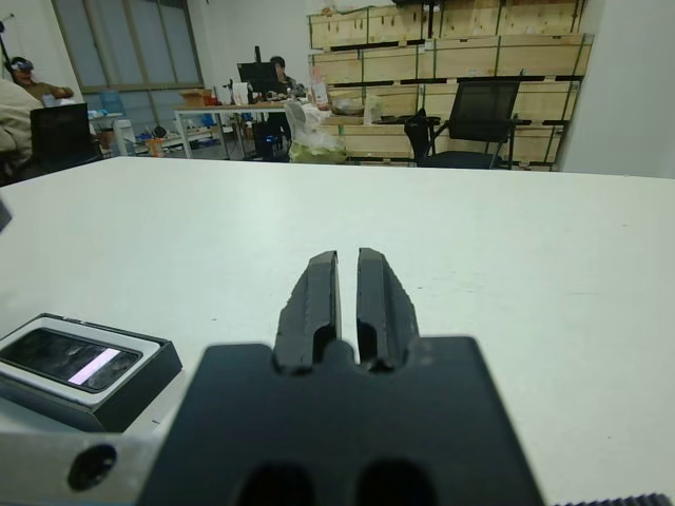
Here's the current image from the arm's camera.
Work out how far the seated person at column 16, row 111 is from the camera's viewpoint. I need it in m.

Maybe 1.58 metres.

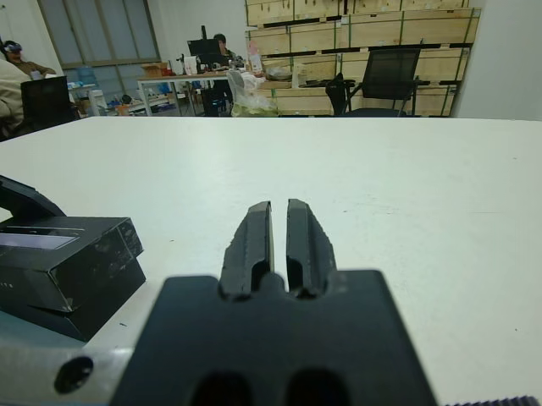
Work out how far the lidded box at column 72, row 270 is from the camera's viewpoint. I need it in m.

Maybe 0.12 metres.

